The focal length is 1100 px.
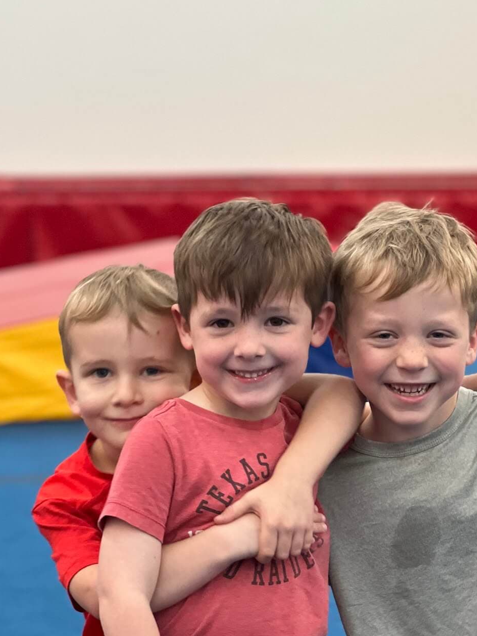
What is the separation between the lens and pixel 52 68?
6463 mm

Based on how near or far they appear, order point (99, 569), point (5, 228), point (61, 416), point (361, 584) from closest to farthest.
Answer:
point (99, 569) → point (361, 584) → point (61, 416) → point (5, 228)

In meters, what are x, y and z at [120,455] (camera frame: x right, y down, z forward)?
(-0.16, 0.18, 1.45)

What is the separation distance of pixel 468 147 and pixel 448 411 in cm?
545

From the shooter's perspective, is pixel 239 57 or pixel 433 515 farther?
pixel 239 57

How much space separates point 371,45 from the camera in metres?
6.63

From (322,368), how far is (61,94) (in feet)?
11.4

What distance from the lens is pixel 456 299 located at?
1.48 meters

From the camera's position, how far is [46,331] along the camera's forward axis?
355 cm

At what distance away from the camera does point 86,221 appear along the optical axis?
6.14 m

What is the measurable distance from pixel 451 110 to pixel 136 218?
208 cm

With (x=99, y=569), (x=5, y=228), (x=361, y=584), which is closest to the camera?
(x=99, y=569)

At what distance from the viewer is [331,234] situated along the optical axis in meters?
6.25

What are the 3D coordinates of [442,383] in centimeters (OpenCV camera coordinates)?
(28, 9, 148)

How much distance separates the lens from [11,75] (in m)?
6.46

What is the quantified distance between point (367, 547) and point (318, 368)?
207cm

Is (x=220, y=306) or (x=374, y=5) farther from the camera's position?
(x=374, y=5)

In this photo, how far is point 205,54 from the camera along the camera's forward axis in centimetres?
654

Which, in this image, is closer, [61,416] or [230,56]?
[61,416]

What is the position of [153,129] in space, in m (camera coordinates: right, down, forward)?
(-0.50, -1.12, 6.59)

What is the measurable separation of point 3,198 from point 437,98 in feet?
8.75

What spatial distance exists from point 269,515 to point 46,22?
18.2ft

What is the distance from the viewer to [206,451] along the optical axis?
1.39m
